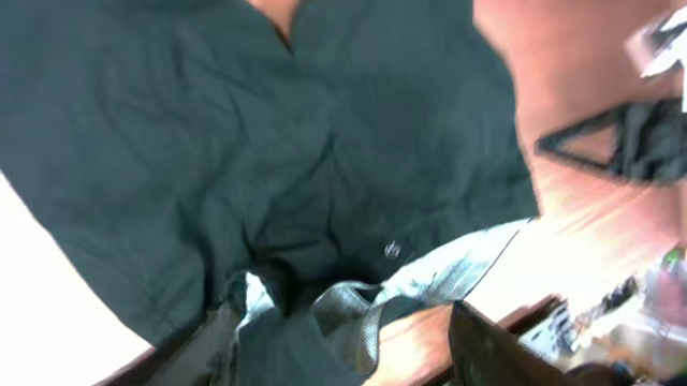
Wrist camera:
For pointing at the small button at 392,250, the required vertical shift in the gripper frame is down.
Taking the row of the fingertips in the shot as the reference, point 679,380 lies below it.
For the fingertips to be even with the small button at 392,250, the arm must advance 25.3 cm.
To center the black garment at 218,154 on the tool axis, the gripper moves 11.7 cm left and 3.8 cm down.
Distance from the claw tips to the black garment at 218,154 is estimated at 26.6 cm.
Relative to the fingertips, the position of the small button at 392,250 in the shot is higher.
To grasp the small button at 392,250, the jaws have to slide right.
